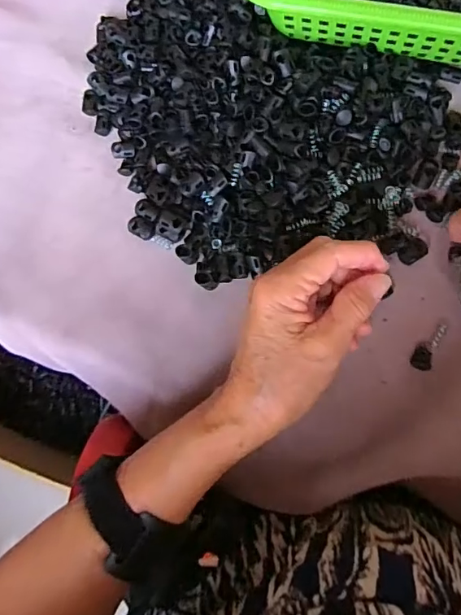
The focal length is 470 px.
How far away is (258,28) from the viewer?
0.34 m

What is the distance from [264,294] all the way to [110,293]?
130mm

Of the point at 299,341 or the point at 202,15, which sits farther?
the point at 202,15

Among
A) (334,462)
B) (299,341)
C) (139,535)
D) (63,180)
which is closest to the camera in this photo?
(299,341)

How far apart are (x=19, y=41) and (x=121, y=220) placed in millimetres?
201

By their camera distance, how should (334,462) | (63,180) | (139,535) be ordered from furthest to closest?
(63,180), (334,462), (139,535)

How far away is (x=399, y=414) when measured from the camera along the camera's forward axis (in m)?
0.31

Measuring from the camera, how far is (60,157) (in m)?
0.37

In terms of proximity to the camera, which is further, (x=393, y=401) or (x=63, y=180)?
(x=63, y=180)

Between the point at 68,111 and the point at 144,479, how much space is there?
0.944 ft

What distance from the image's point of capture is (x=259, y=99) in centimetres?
31.8

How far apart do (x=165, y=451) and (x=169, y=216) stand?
0.16m

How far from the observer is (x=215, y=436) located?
27.0 centimetres

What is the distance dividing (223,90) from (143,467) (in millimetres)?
260

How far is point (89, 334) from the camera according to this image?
34.9 centimetres

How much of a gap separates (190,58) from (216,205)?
0.399ft

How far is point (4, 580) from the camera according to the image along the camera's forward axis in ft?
0.99

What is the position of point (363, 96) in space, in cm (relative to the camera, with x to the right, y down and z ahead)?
(9.5, -15.1, 30.6)

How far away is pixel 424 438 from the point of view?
0.984 feet

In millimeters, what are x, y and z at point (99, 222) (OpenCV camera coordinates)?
(-98, -66, 355)

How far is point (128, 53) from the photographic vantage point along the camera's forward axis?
0.37m

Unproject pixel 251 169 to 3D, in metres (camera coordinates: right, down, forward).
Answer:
(0.016, -0.100, 0.325)
